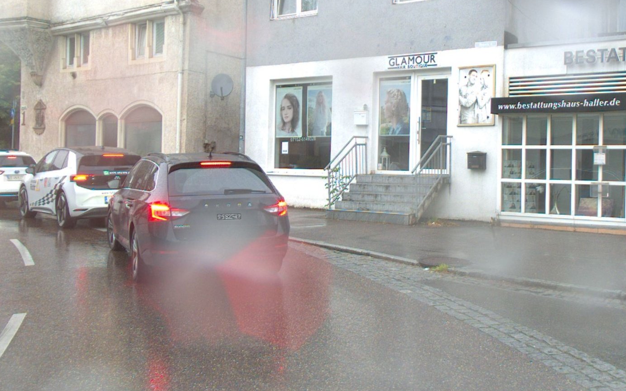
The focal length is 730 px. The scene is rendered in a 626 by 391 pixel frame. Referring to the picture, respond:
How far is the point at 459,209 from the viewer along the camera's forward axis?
636 inches

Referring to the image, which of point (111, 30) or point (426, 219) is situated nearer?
point (426, 219)

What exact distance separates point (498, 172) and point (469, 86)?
1922mm

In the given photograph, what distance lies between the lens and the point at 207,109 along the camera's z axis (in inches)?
887

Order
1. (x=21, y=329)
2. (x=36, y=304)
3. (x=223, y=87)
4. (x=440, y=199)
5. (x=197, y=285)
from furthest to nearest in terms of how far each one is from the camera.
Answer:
1. (x=223, y=87)
2. (x=440, y=199)
3. (x=197, y=285)
4. (x=36, y=304)
5. (x=21, y=329)

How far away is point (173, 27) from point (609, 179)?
13.9m

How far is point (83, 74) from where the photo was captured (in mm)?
25571

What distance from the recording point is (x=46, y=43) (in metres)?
26.5

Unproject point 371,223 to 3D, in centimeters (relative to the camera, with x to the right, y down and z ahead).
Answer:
(124, 56, 1555)

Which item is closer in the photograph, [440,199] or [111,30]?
[440,199]

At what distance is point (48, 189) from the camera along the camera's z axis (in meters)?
15.5

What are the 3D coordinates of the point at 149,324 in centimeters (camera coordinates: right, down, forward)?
(-167, 126, 769)

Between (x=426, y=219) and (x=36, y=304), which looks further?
(x=426, y=219)

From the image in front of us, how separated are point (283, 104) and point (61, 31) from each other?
431 inches

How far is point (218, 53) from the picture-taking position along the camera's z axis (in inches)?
901

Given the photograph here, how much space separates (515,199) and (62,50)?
59.2ft

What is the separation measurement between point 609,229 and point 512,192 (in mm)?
2228

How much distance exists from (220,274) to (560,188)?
9.36 m

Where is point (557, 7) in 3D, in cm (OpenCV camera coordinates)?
(633, -463, 1840)

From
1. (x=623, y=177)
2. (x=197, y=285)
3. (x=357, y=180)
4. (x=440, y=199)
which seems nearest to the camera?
(x=197, y=285)

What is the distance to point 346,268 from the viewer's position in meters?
10.0

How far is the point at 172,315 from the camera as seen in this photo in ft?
26.2

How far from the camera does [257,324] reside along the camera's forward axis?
840 cm
